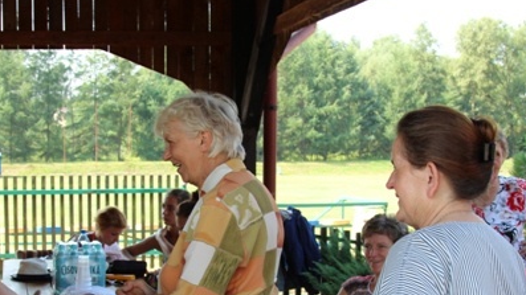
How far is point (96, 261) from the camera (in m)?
4.609
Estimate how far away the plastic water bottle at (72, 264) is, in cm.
442.6
